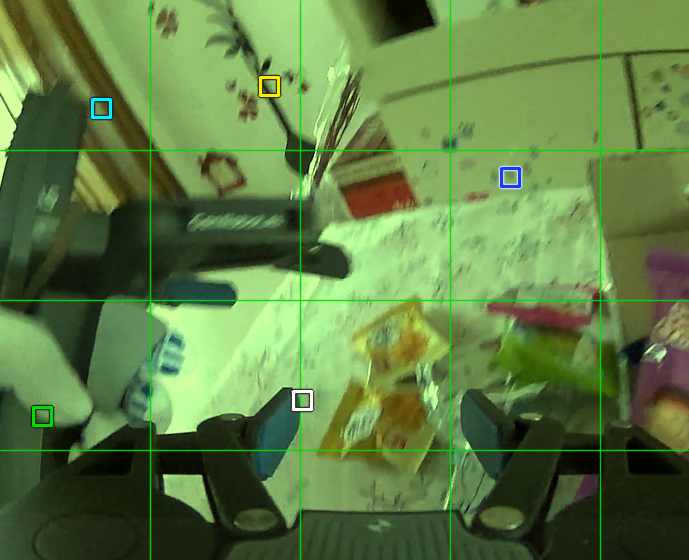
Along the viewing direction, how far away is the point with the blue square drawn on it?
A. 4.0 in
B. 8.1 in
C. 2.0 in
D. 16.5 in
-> D
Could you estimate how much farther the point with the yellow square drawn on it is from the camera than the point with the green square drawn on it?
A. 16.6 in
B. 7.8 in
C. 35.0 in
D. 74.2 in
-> C
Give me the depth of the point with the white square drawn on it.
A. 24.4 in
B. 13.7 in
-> B
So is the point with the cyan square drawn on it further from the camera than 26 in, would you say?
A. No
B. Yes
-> B
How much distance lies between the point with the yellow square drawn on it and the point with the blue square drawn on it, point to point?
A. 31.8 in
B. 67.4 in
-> A
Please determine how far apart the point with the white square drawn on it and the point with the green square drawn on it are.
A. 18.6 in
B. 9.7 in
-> B
